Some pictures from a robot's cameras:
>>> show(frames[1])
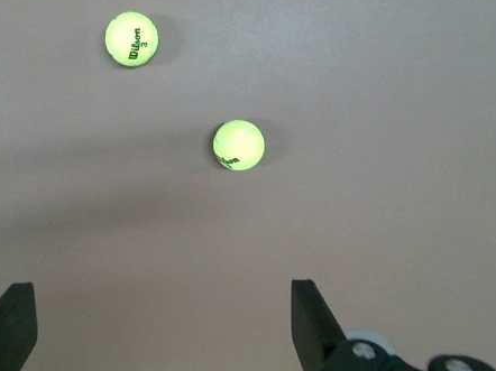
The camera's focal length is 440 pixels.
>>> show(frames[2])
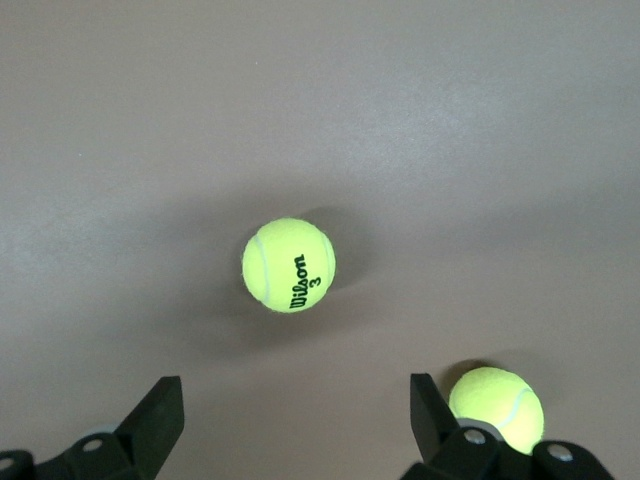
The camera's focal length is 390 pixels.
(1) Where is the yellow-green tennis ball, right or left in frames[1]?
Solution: left
